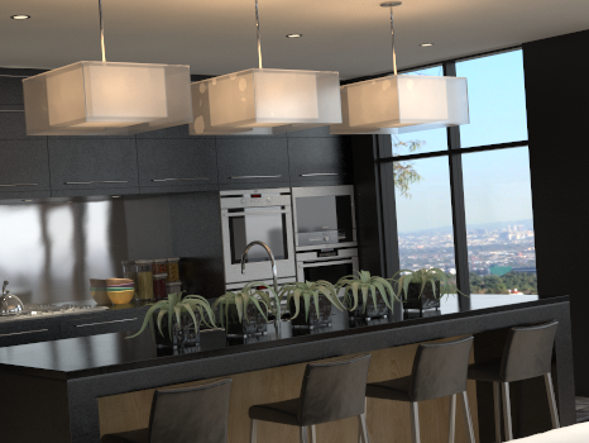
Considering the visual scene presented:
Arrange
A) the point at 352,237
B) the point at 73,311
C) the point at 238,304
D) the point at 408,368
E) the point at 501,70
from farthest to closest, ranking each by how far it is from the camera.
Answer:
the point at 352,237, the point at 501,70, the point at 73,311, the point at 408,368, the point at 238,304

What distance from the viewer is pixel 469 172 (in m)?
8.63

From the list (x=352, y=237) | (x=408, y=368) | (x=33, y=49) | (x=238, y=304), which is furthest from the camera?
(x=352, y=237)

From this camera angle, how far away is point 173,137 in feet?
27.1

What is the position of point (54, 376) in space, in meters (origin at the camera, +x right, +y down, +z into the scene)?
(-0.92, 0.59, 4.23)

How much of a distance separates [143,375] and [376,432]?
1983 mm

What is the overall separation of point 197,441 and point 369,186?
5096 millimetres

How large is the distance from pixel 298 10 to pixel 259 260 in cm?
295

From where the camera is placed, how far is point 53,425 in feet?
14.0

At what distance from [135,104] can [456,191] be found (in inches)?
173

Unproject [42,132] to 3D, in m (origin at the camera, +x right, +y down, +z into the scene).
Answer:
(-1.15, -0.41, 5.07)

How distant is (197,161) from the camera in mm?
8409

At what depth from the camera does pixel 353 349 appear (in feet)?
16.8

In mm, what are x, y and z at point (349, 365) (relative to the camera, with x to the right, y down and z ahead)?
(241, 634, 4930)

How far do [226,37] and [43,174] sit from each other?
1661mm

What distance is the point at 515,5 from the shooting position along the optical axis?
6554 millimetres

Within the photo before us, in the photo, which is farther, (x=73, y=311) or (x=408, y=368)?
(x=73, y=311)

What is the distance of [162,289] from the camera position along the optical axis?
28.9 ft

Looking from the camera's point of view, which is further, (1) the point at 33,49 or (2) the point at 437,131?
(2) the point at 437,131

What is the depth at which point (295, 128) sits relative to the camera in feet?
19.1

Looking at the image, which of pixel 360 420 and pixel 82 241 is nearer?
pixel 360 420

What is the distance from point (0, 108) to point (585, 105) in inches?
156

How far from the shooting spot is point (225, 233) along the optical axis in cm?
855
